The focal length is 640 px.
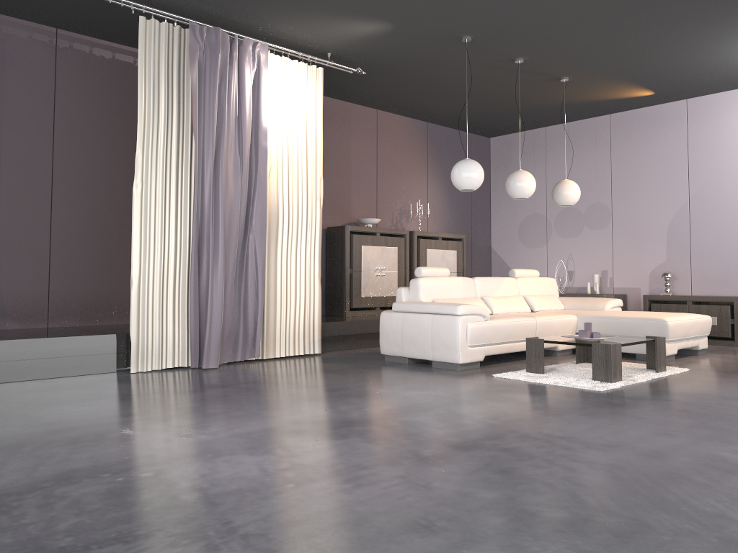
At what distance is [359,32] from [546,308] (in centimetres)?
344

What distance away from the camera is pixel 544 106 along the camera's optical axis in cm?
835

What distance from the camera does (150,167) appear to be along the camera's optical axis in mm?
5115

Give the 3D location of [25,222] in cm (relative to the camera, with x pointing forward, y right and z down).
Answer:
(554, -298, -19)

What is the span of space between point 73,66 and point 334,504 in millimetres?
5228

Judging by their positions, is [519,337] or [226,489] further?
[519,337]

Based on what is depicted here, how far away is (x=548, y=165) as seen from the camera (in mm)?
9370

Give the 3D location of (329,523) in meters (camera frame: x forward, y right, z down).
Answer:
(1.91, -0.12, 0.83)

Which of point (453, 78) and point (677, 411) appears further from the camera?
point (453, 78)

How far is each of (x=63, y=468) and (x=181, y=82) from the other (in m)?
3.67

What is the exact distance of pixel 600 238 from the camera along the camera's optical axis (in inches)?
344

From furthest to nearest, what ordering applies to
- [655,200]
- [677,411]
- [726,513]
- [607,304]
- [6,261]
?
[655,200], [607,304], [6,261], [677,411], [726,513]

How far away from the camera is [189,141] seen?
534 cm

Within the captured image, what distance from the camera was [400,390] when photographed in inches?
166

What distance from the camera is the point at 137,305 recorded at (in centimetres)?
500

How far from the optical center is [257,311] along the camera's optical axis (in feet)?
18.2

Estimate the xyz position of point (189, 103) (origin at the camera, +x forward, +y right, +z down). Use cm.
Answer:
(536, -150, -119)

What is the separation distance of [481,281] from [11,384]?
4.17m

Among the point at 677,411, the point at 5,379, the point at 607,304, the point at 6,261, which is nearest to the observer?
the point at 677,411

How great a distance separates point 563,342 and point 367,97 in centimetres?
433

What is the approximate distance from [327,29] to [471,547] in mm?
4962

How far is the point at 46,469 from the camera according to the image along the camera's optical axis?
2.45 metres

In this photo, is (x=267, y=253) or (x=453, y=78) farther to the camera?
(x=453, y=78)
